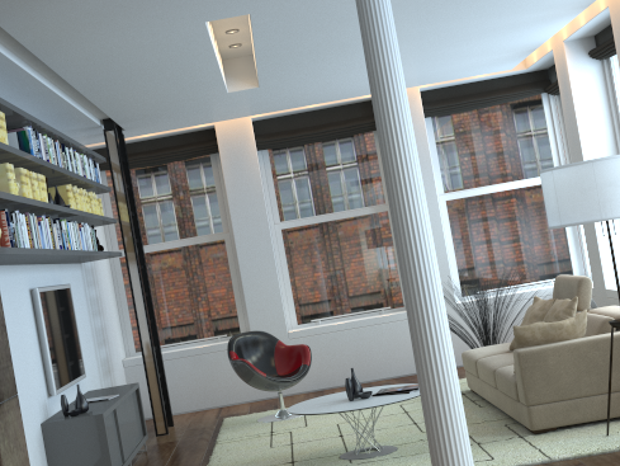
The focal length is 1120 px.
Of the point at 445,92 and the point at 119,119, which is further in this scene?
the point at 445,92

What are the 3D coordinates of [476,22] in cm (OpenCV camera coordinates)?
(127, -161, 879)

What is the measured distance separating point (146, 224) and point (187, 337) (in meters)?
1.33

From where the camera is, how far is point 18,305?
7758mm

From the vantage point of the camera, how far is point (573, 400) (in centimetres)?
758

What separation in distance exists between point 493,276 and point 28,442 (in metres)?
6.45

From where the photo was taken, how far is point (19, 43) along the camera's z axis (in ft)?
22.8

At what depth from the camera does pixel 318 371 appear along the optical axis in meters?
12.0

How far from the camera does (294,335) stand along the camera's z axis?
474 inches

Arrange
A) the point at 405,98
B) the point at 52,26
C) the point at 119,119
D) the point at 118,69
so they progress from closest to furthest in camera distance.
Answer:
the point at 405,98, the point at 52,26, the point at 118,69, the point at 119,119

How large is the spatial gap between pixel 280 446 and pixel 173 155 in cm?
449

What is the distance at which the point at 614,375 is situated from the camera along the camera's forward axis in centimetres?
759

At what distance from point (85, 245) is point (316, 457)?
2470 millimetres

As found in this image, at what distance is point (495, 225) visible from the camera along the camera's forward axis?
1245 centimetres

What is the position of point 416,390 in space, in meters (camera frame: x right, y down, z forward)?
(0.73, 1.09, 7.80)

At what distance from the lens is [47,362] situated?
26.8 feet

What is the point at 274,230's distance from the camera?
12.4 metres

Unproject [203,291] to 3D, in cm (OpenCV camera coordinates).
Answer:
(-118, 64, 1236)

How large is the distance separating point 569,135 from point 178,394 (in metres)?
4.83

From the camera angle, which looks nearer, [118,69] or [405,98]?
[405,98]

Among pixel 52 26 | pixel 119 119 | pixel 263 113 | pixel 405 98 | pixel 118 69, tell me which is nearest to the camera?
pixel 405 98

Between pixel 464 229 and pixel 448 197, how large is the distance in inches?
15.4

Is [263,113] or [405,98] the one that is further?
[263,113]
